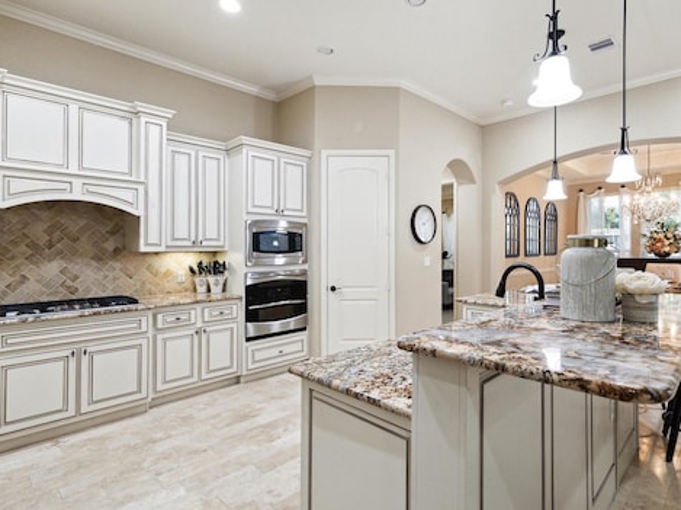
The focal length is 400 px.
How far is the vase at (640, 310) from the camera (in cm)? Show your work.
Edge pixels: (621, 308), (659, 308)
Real size ≈ 13.3 cm
Apparent size = 659 − 621 = 38 px
Distance = focal length × real size ÷ apparent size = 400 × 13.3 ÷ 38 = 140.0 cm
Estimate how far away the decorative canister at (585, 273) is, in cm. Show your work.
Edge pixels: (588, 235), (588, 322)
Real size ≈ 30.9 cm
Apparent size = 322 − 235 = 87 px
Distance = focal length × real size ÷ apparent size = 400 × 30.9 ÷ 87 = 142.1 cm
